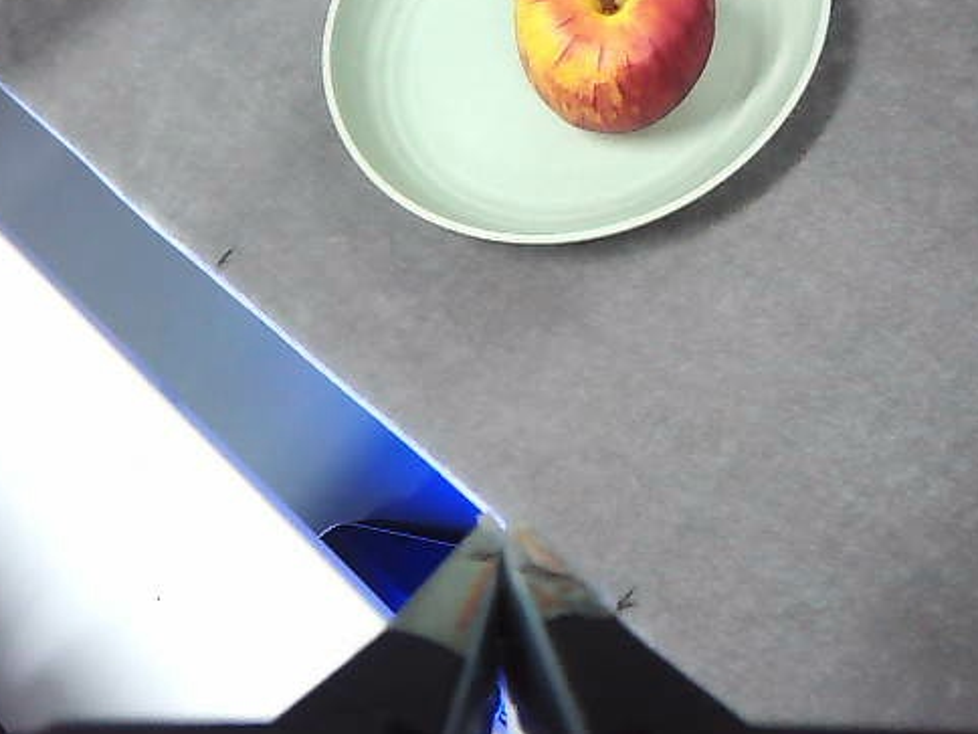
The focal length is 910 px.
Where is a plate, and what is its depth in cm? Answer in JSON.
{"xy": [449, 92], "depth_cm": 38.9}
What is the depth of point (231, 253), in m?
0.389
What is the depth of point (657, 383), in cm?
33.0
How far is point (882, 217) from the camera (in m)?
0.329
